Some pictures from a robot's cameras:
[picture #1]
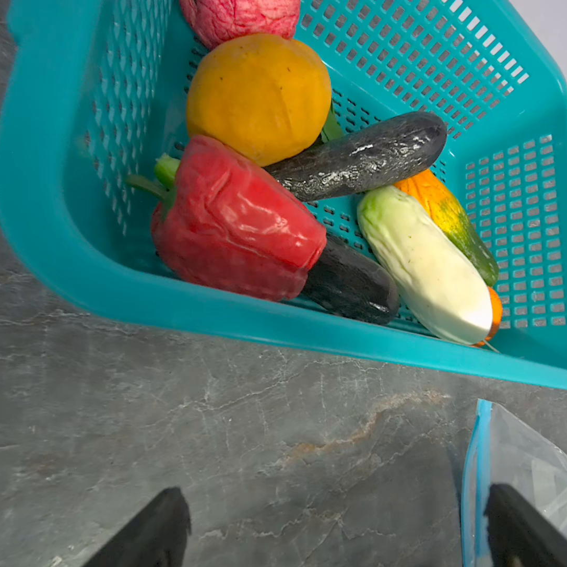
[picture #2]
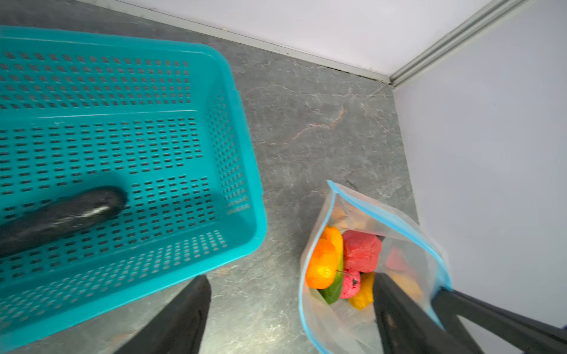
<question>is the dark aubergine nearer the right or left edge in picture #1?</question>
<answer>Right.</answer>
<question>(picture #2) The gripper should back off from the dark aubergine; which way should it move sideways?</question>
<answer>Right.</answer>
